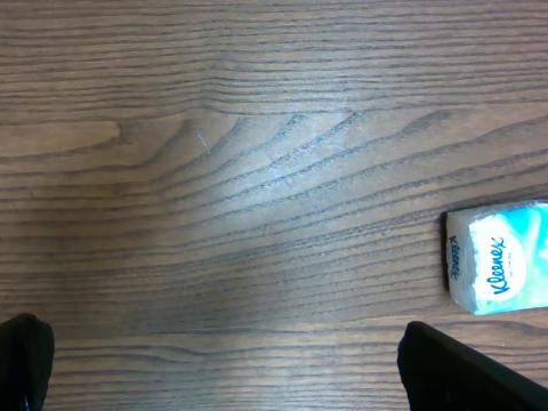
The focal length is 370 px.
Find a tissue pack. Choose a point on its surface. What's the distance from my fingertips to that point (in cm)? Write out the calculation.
Where the fingertips would meet: pixel (218, 337), depth ≈ 9.5 cm
Tissue pack: pixel (515, 243), depth ≈ 18.5 cm
Forward = object depth − fingertip depth = 18.5 − 9.5 = 9.0 cm
Right of the fingertips ≈ 14.9 cm
Down from the fingertips ≈ -1.5 cm
Distance = √(forward² + right² + down²) = √(9.0² + 14.9² + (-1.5)²) = 17.5 cm
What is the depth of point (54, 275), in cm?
21.0
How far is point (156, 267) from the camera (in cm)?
21.1
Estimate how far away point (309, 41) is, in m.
0.20
